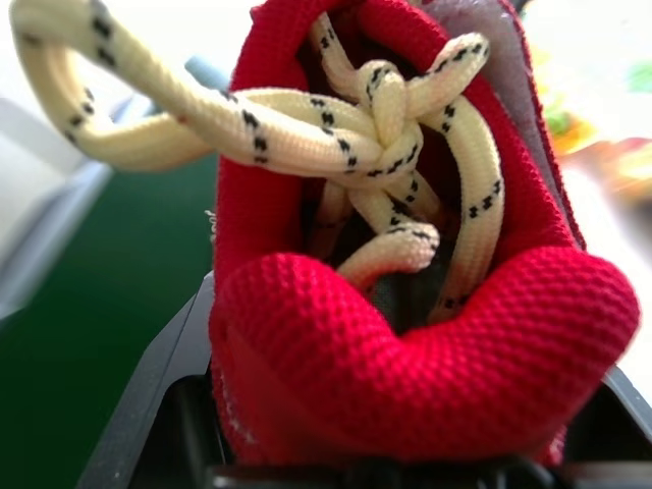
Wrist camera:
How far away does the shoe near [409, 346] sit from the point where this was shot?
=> 0.055 m
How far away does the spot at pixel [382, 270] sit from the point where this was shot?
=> 0.061 m
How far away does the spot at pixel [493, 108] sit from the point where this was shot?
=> 0.065 m
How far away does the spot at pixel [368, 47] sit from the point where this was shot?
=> 0.069 m
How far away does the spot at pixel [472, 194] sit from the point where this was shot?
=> 0.062 m
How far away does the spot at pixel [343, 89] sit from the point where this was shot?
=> 0.064 m
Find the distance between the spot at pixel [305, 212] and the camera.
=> 0.067 m
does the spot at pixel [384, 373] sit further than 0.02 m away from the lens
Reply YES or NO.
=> YES
